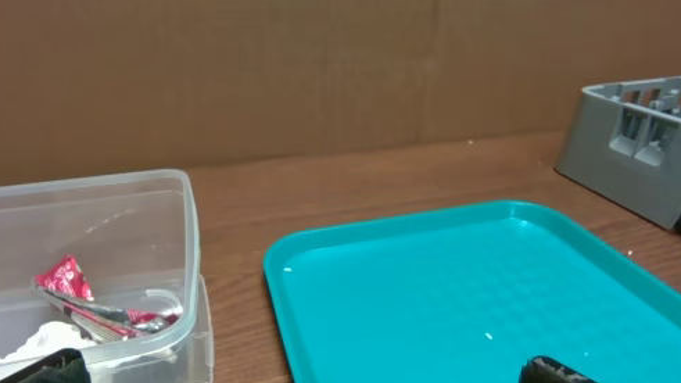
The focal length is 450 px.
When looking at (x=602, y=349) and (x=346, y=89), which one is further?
(x=346, y=89)

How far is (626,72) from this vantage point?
72.6 centimetres

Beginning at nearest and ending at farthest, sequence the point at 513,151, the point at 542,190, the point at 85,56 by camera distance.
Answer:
the point at 85,56 → the point at 542,190 → the point at 513,151

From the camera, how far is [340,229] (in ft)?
1.419

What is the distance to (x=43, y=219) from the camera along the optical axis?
31.7 cm

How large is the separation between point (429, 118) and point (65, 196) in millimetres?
489

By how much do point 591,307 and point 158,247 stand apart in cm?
34.7

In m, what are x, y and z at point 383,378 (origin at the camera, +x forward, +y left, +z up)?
(0.295, -0.028, -0.124)

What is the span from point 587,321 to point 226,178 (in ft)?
1.354

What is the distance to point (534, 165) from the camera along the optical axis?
0.618 m

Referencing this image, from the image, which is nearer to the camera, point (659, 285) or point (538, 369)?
point (538, 369)

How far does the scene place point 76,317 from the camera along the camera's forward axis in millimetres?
278

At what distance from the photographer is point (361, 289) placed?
377 mm

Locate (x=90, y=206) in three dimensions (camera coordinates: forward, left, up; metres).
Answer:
(0.322, 0.186, -0.011)

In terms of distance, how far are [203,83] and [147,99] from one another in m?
0.070

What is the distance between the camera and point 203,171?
0.587m

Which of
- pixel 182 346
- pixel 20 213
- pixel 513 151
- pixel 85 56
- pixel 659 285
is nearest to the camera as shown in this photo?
pixel 182 346

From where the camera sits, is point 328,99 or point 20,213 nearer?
point 20,213

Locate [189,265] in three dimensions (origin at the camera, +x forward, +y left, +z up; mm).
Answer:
(231, 80, -39)

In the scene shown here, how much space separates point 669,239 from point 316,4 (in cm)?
45.2

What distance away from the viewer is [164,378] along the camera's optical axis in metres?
0.193

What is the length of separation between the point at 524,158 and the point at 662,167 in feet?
0.580

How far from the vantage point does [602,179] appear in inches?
21.55
